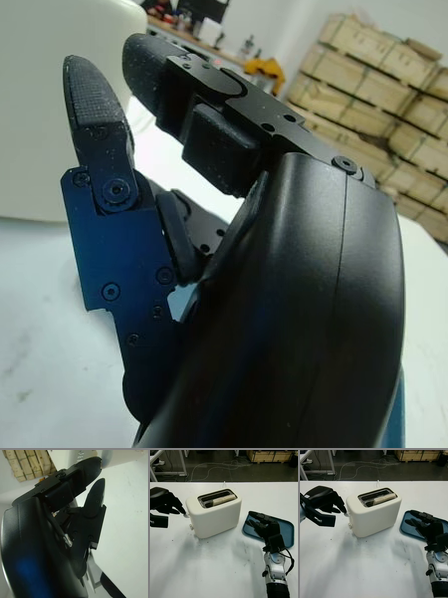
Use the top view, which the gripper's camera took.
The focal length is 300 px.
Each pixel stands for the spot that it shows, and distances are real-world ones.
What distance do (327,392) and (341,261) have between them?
0.025 meters

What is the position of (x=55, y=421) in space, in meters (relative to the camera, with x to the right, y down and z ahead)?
(-0.081, 0.095, 0.135)

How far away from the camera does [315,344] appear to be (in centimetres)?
5.6

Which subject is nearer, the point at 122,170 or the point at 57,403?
the point at 122,170

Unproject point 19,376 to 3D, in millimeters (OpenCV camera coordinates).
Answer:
(-103, 78, 141)

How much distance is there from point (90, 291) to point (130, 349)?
0.018m

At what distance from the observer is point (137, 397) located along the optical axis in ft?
0.234

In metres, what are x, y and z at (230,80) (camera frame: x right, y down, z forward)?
(0.002, -0.048, 0.101)

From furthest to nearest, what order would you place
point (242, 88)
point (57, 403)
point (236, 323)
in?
1. point (57, 403)
2. point (242, 88)
3. point (236, 323)

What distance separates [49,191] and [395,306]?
215mm

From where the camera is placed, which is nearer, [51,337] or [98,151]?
[98,151]

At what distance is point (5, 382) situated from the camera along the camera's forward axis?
137 mm

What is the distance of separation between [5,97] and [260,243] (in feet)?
0.591

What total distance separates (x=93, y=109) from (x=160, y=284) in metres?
0.051

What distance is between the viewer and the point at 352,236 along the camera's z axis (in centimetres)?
7.0

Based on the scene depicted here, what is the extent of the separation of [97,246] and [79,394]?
0.120 m

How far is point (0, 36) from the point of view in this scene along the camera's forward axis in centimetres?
14.2

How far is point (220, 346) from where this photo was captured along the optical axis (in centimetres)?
5.8

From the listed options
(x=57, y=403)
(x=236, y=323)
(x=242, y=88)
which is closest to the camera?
(x=236, y=323)

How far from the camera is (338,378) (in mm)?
55

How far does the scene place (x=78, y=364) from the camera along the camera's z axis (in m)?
0.159

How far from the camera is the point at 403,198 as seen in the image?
3.125 m

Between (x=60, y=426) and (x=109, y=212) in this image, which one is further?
(x=60, y=426)
